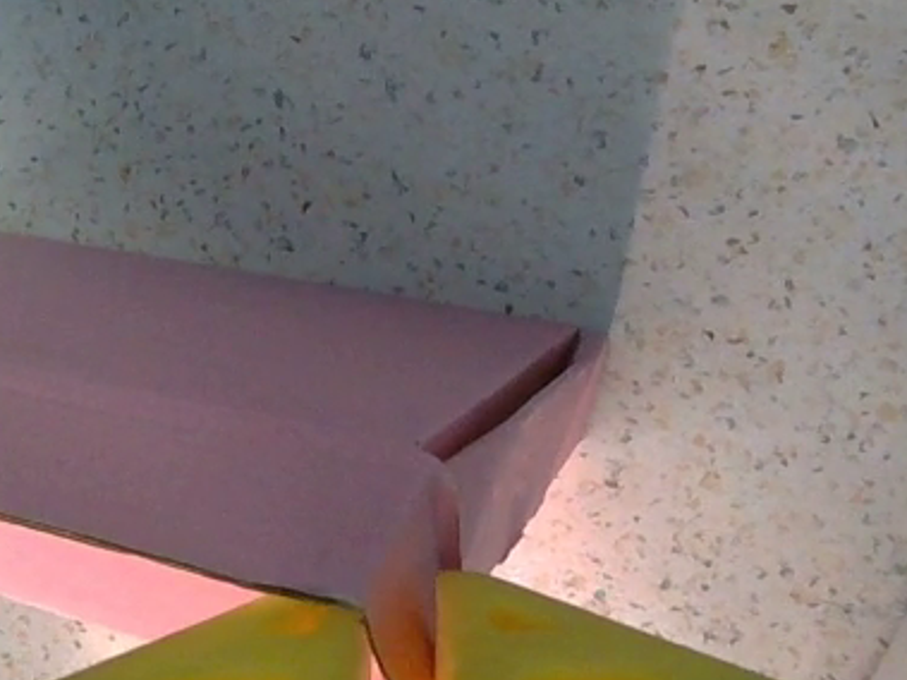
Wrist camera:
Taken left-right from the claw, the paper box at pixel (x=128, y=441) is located 0.030m to the left.
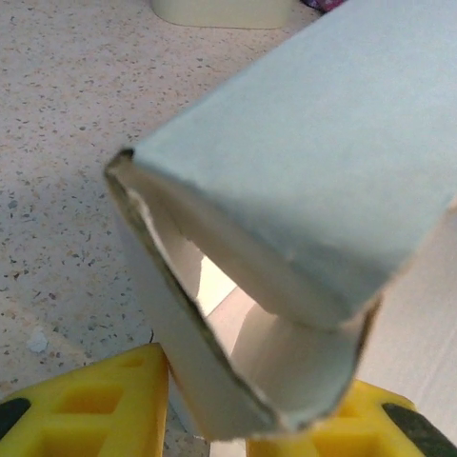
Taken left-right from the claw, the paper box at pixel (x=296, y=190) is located 0.014m to the right.
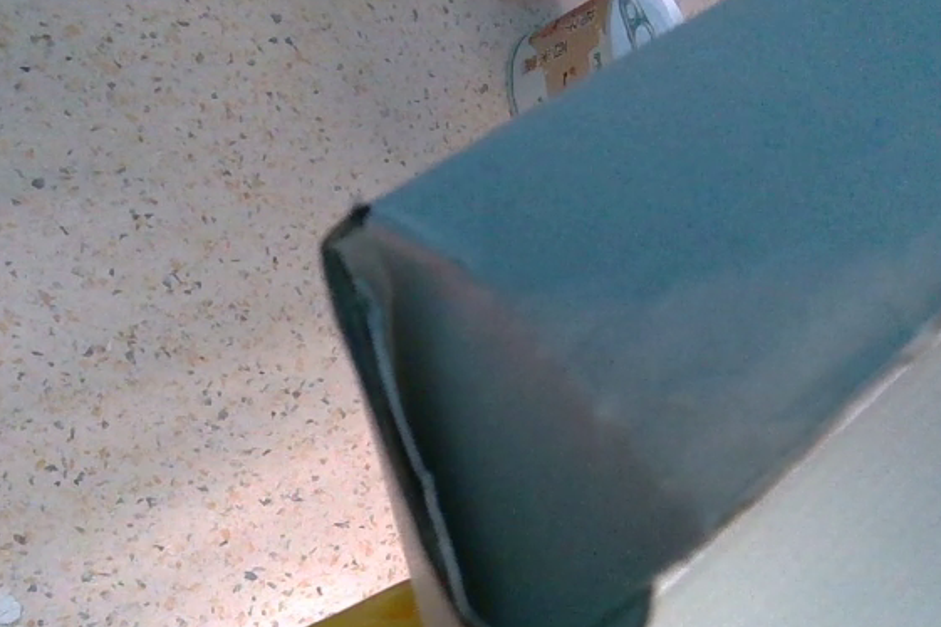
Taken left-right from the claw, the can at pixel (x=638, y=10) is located 0.079m to the right.
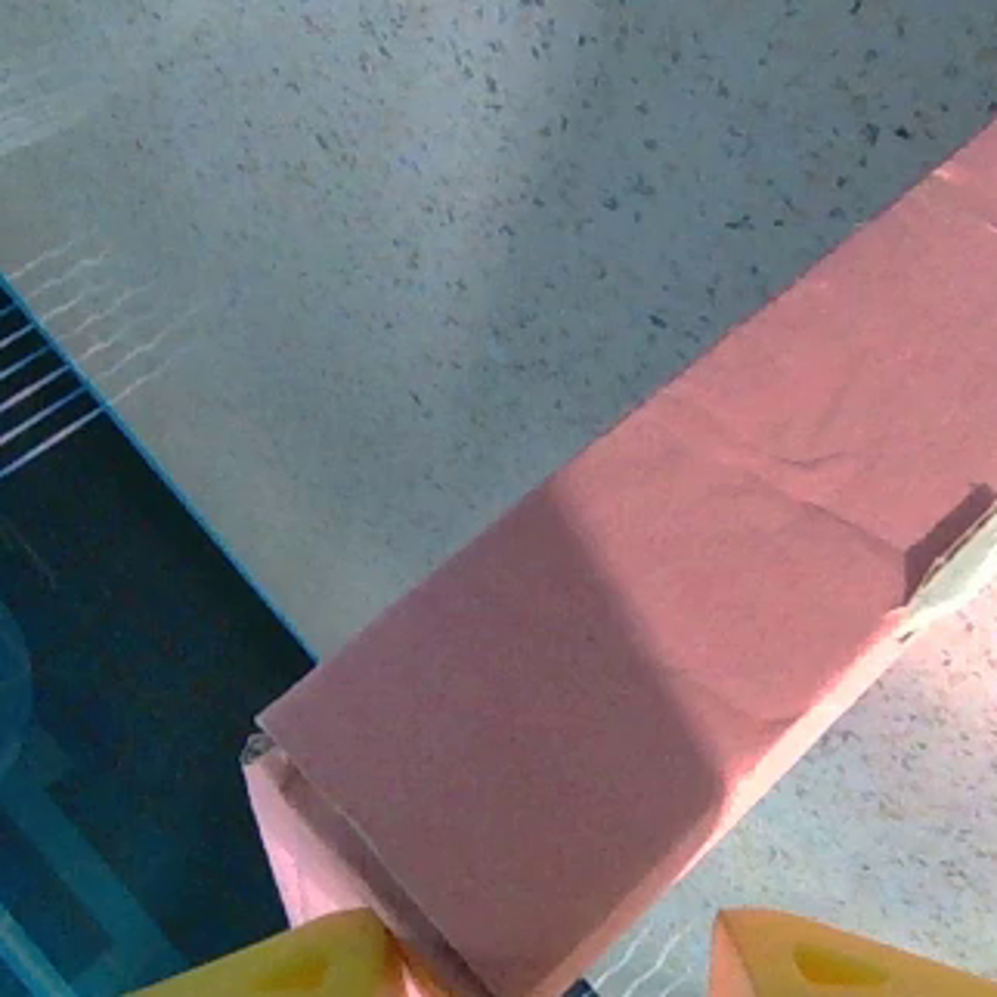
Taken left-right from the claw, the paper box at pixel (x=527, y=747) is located 0.003m to the left.
